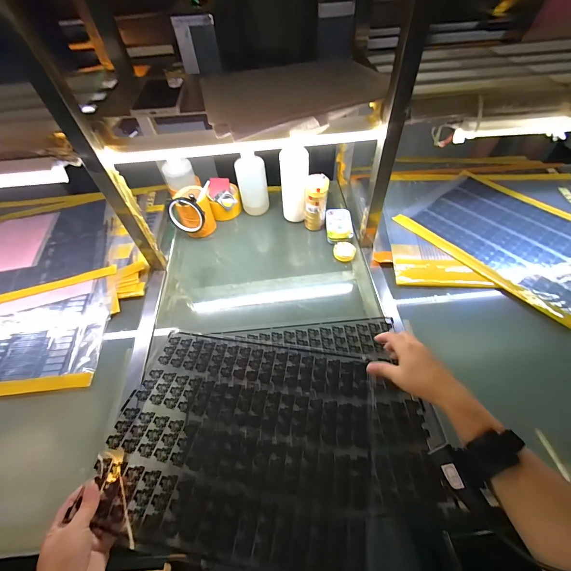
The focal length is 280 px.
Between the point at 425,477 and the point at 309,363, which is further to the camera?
the point at 309,363

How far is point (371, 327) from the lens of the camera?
563mm

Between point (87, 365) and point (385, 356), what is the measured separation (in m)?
0.559

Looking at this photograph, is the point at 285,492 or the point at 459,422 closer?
the point at 459,422

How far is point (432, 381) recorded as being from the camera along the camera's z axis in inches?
15.48

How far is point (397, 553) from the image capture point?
14.35 inches

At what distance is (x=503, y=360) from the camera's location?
0.713 metres

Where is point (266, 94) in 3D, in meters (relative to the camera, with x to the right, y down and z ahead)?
(-0.044, -0.441, 0.656)

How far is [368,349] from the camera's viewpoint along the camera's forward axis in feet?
1.761

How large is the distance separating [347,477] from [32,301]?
71.7 cm

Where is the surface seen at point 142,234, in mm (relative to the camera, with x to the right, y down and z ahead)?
(-297, -106, 593)

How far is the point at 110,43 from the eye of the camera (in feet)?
1.831

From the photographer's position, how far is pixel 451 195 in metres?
0.778

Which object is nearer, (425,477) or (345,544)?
(345,544)

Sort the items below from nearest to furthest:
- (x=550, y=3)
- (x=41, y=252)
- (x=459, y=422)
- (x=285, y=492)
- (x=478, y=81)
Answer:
(x=459, y=422)
(x=285, y=492)
(x=478, y=81)
(x=41, y=252)
(x=550, y=3)

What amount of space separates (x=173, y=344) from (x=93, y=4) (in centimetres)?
63.4

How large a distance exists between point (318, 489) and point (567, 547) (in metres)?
0.266

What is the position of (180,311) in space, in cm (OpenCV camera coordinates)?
(-22.9, 5.6, 61.9)

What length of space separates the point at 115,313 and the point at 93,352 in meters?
0.090

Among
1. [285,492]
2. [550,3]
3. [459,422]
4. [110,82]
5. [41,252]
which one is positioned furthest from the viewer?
[550,3]

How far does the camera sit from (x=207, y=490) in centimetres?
39.5

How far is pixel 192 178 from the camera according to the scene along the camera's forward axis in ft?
2.390

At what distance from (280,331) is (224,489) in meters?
0.269
